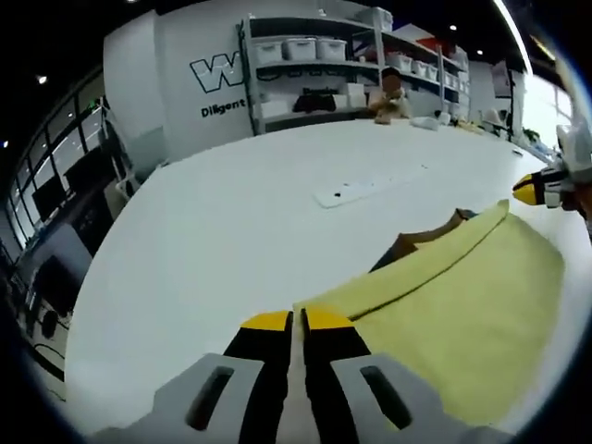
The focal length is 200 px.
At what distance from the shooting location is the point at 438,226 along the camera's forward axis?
198 mm

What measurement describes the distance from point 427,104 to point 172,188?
151.6cm

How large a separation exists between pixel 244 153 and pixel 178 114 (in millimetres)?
1950

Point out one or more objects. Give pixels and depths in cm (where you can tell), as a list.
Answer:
- long white strip (356, 189): 28.8 cm
- yellow garment (462, 305)
- white table (213, 231): 24.5 cm
- person (390, 92)

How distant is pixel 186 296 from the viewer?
0.163 metres

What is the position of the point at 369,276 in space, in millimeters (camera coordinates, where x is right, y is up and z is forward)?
(50, -39, 132)

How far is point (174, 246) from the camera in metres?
0.229

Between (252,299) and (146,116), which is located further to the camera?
(146,116)

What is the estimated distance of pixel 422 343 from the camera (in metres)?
0.093

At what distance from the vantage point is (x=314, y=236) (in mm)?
215

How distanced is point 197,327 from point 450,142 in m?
0.831

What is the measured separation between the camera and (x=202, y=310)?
0.493 ft

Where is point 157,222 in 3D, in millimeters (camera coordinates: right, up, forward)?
(-256, 0, 286)

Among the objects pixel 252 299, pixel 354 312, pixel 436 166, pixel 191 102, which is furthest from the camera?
pixel 191 102

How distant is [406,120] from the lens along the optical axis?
85.0cm

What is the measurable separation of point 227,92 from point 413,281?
244.8cm

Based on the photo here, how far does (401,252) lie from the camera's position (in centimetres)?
17.0
